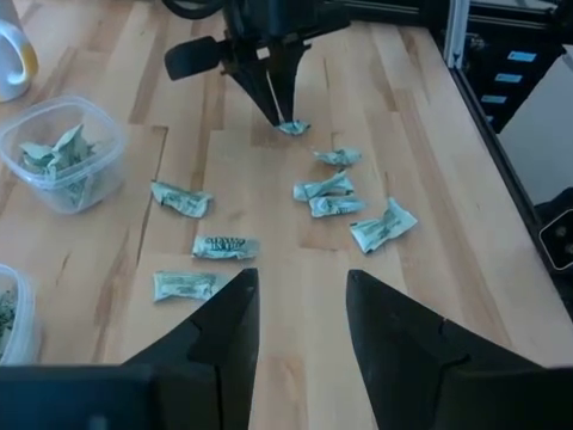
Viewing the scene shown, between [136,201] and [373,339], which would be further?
[136,201]

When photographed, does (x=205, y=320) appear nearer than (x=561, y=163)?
Yes

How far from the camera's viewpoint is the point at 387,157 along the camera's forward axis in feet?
1.38

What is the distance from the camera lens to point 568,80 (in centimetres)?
238.0

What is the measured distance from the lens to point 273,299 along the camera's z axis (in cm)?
30.2

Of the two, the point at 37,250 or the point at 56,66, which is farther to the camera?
the point at 56,66

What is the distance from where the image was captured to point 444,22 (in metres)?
0.60

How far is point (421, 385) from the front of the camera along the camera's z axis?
0.216 feet

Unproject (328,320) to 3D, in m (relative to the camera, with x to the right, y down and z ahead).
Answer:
(0.032, 0.081, 0.298)

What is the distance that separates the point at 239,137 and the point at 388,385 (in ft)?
1.16

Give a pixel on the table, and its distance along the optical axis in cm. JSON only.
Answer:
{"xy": [278, 197], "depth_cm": 36.4}

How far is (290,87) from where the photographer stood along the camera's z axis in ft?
1.31

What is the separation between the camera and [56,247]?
299 mm

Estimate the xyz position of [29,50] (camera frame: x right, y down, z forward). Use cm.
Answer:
(-23.6, -15.0, 34.2)

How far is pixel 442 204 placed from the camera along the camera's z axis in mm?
389

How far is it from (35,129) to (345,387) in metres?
0.33

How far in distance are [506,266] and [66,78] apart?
495mm

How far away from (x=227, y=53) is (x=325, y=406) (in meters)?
0.31
